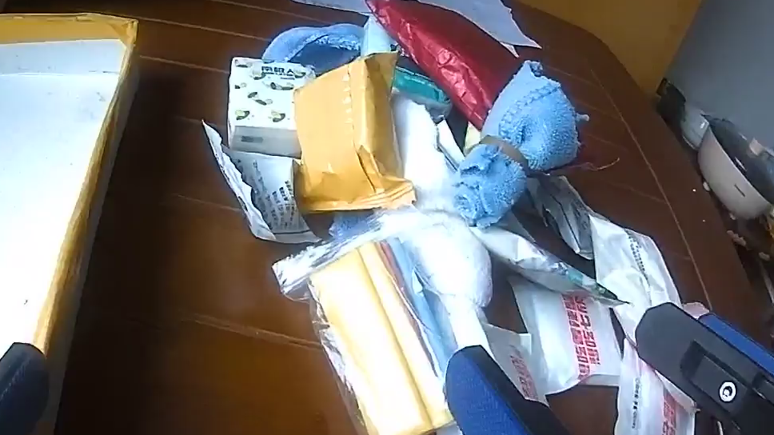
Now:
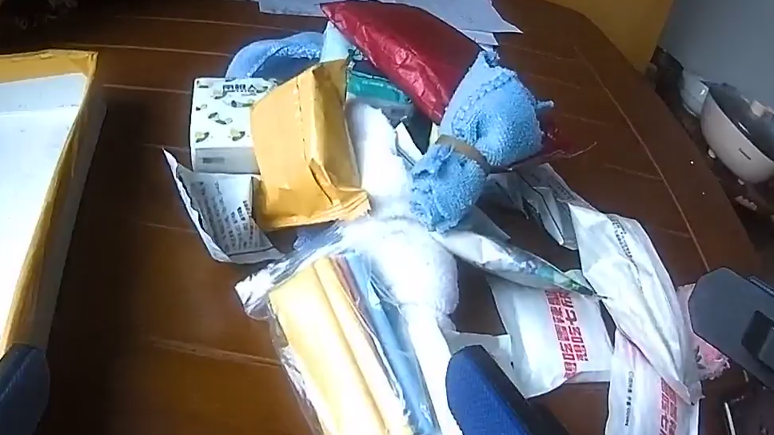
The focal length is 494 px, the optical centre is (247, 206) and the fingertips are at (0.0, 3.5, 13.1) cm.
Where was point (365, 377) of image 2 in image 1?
[408, 362]
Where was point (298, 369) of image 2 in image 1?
[339, 352]
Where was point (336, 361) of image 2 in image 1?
[379, 345]
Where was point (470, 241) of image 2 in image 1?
[507, 239]
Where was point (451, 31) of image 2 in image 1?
[489, 38]
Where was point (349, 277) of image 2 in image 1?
[393, 264]
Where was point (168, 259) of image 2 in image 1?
[201, 234]
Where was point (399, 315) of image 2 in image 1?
[439, 304]
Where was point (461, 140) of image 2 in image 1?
[507, 142]
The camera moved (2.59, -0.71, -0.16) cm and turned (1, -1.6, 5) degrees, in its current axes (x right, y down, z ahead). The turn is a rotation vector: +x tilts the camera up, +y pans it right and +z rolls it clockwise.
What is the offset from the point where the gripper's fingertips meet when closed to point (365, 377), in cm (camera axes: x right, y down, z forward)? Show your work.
Match in image 1: (408, 362)
Lens distortion: too large to triangulate
Depth ~ 16.7 cm
Right of the camera ~ 4.3 cm
Down from the camera ~ 6.2 cm
From the fingertips = (right, down, depth) - fingertips = (4.3, 6.2, 16.7) - (0.0, 3.5, 13.1) = (4.3, 2.7, 3.6) cm
Between the fingers? no
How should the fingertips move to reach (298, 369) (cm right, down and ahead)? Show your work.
Match in image 1: (339, 352)
Lens distortion: small
Corrected for the turn = (339, 352) rotated by (-1, 1.6, -5) degrees = (367, 353)
Disparity in x = 367 - 298 = 69 px
Pixels from centre = 367 - 247 = 120 px
Depth = (focal length * move right - pixels from centre * move ahead) / disparity = (494 * 2.59 - 120 * (-0.16)) / 69 = (1279.46 - (-19.2)) / 69 = 1298.66 / 69 = 18.8 cm
Right of the camera ~ 2.0 cm
Down from the camera ~ 6.5 cm
From the fingertips = (right, down, depth) - fingertips = (2.0, 6.5, 18.8) - (0.0, 3.5, 13.1) = (2.0, 3.0, 5.7) cm
Between the fingers? no
